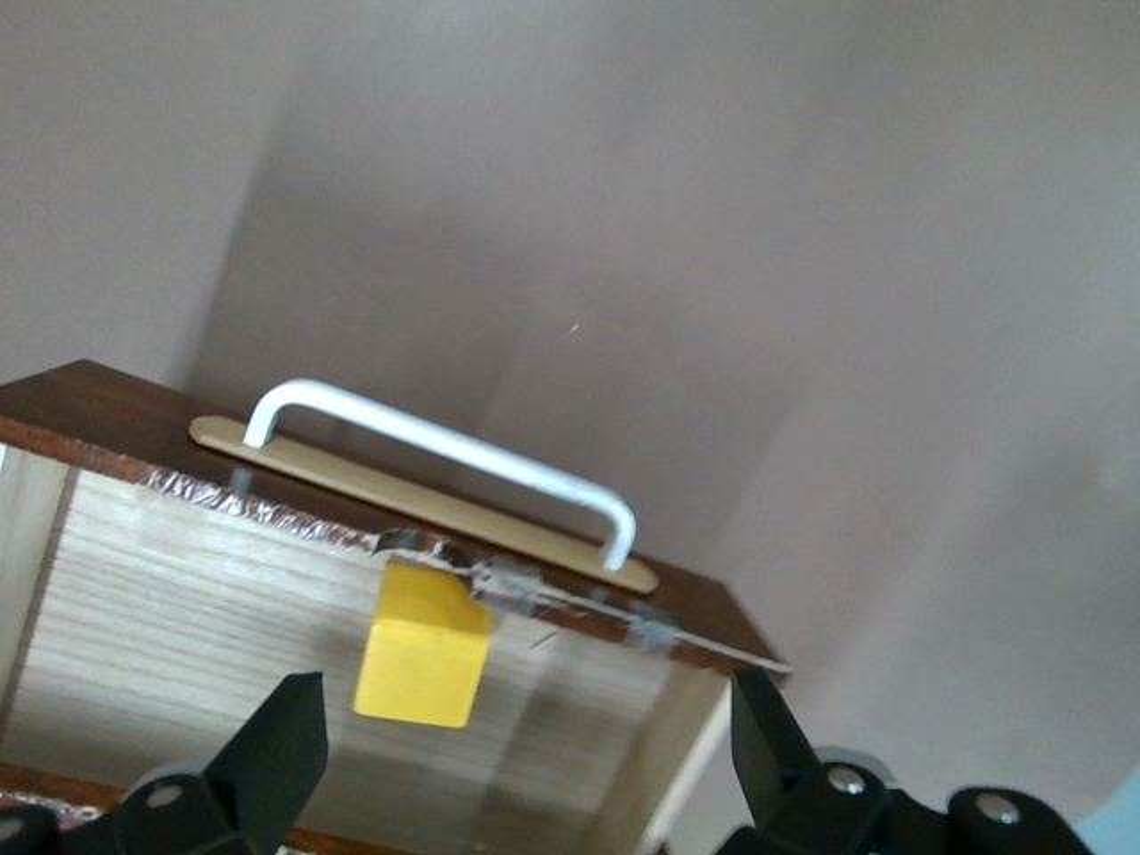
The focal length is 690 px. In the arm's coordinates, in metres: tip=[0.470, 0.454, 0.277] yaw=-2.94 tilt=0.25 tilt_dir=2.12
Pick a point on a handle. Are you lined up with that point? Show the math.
Handle: at (446, 446)
Going straight down, the gripper lands at: (516, 466)
Offset right in the picture ≈ -0.028 m
Offset up in the picture ≈ 0.011 m
Picture right, in the arm's axes = (cos(yaw), sin(yaw)) = (cos(-2.94), sin(-2.94)) = (-0.980, -0.200)
Picture up, in the arm's axes = (-sin(yaw), cos(yaw)) = (0.200, -0.980)
Move = offset right × picture right + offset up × picture up = -0.028 × (-0.980, -0.200) + 0.011 × (0.200, -0.980) = (0.030, -0.005) m
New position = tip + move = (0.470, 0.454) + (0.030, -0.005) = (0.500, 0.449) m
Distance to move = √(0.030² + (-0.005)²) = 0.030 m
Lined up (within 0.02 m)? 0.030 ≥ 0.02, so no
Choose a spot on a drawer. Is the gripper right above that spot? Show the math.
Drawer: at (180, 586)
Going straight down, the gripper lands at: (516, 466)
Offset right in the picture ≈ -0.158 m
Offset up in the picture ≈ -0.063 m
Picture right, in the arm's axes = (cos(yaw), sin(yaw)) = (cos(-2.94), sin(-2.94)) = (-0.980, -0.200)
Picture up, in the arm's axes = (-sin(yaw), cos(yaw)) = (0.200, -0.980)
Move = offset right × picture right + offset up × picture up = -0.158 × (-0.980, -0.200) + (-0.063) × (0.200, -0.980) = (0.142, 0.093) m
New position = tip + move = (0.470, 0.454) + (0.142, 0.093) = (0.612, 0.547) m
Distance to move = √(0.142² + 0.093²) = 0.170 m
Lined up (within 0.02 m)? 0.170 ≥ 0.02, so no
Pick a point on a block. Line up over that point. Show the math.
Block: at (423, 651)
Going straight down, the gripper lands at: (516, 466)
Offset right in the picture ≈ -0.042 m
Offset up in the picture ≈ -0.072 m
Picture right, in the arm's axes = (cos(yaw), sin(yaw)) = (cos(-2.94), sin(-2.94)) = (-0.980, -0.200)
Picture up, in the arm's axes = (-sin(yaw), cos(yaw)) = (0.200, -0.980)
Move = offset right × picture right + offset up × picture up = -0.042 × (-0.980, -0.200) + (-0.072) × (0.200, -0.980) = (0.027, 0.079) m
New position = tip + move = (0.470, 0.454) + (0.027, 0.079) = (0.497, 0.533) m
Distance to move = √(0.027² + 0.079²) = 0.083 m
Already lined up (within 0.02 m)? 0.083 ≥ 0.02, so no
